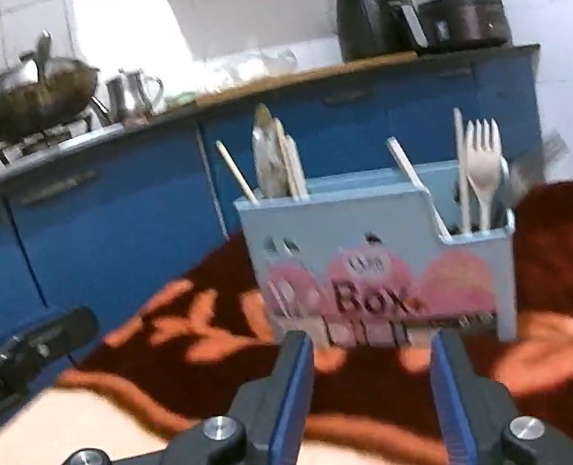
Along the camera's viewing axis, the spot at pixel column 65, row 225 is 0.730 m out.
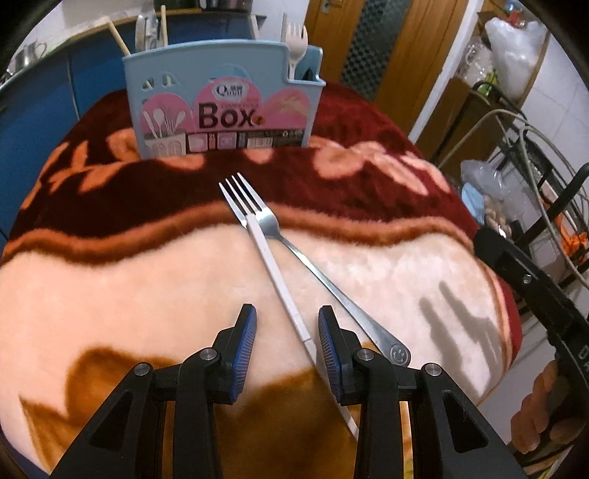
Along the camera's viewing axis, the spot at pixel column 202, row 343 is 0.109 m out.
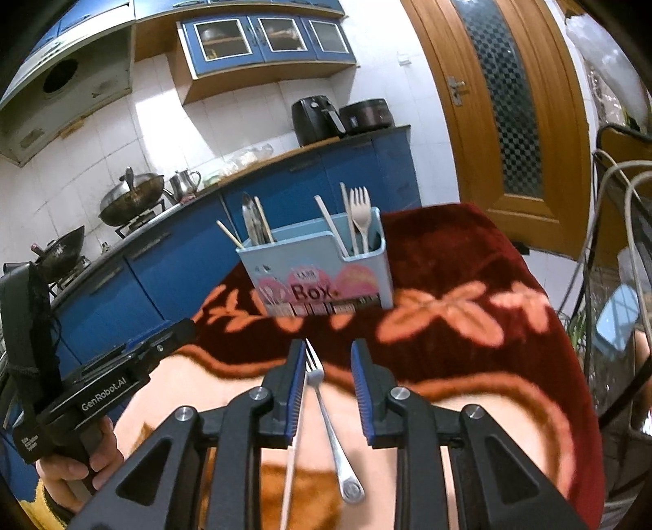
Along the camera's viewing axis, the spot at pixel column 347, row 91 is 1.392 m out.
